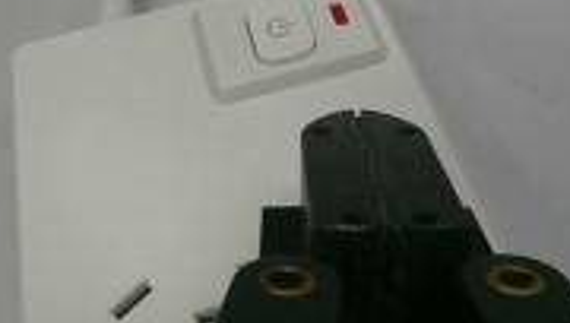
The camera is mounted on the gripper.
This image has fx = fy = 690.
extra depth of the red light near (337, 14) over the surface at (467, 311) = 8.2 cm
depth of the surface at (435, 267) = 7.6 cm
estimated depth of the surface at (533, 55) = 17.2 cm
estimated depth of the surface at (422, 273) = 7.6 cm
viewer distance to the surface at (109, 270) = 12.6 cm
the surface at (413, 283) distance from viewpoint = 7.6 cm
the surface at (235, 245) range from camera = 12.6 cm
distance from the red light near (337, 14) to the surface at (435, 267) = 8.7 cm
